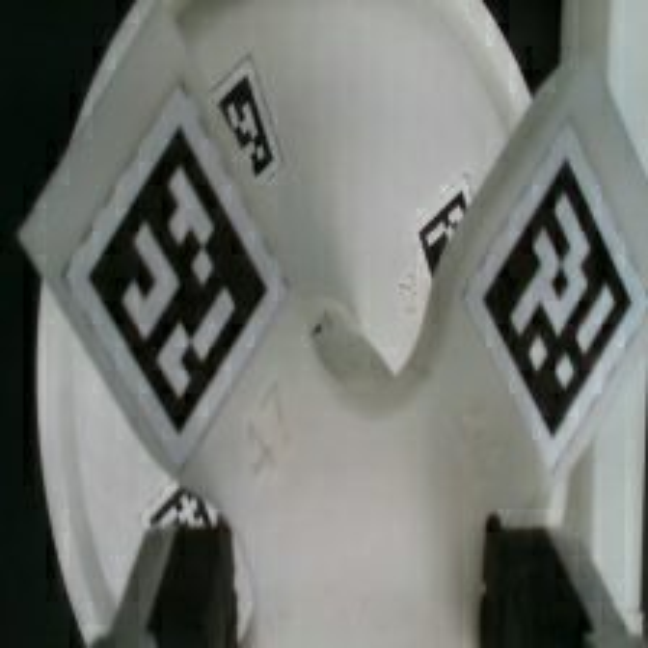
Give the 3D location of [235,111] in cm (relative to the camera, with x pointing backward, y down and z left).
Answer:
(-17.2, -4.4, 3.5)

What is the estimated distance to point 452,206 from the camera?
0.598 ft

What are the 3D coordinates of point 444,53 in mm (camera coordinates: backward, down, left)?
(-174, -57, -44)

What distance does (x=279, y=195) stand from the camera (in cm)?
17.7

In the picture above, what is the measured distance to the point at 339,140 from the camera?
177 mm

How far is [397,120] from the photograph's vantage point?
17.8cm

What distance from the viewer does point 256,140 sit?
0.17m

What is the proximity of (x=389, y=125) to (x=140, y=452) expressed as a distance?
0.12m

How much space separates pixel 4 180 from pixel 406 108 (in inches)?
5.98

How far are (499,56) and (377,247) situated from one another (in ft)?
0.19

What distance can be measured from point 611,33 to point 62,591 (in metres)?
0.24

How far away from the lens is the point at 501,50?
16.7 centimetres

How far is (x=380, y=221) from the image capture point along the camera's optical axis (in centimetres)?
18.1

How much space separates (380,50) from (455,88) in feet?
0.10

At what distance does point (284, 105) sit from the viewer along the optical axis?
17.4 centimetres

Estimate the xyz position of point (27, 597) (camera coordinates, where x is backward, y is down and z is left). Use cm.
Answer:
(-18.2, 6.2, 12.0)

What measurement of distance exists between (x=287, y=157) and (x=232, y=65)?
0.03 m

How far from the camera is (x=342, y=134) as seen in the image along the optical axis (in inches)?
6.98
